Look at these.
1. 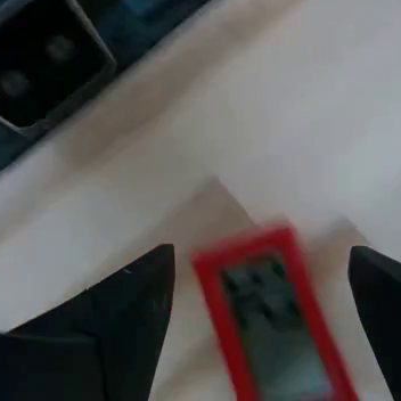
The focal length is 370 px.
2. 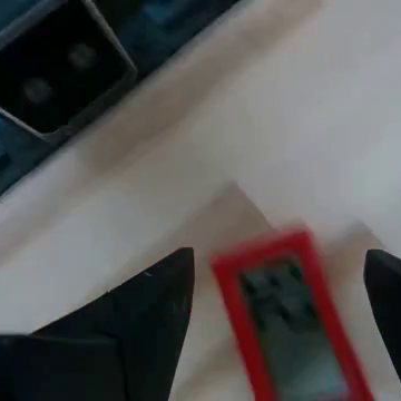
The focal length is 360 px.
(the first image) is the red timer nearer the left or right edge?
right
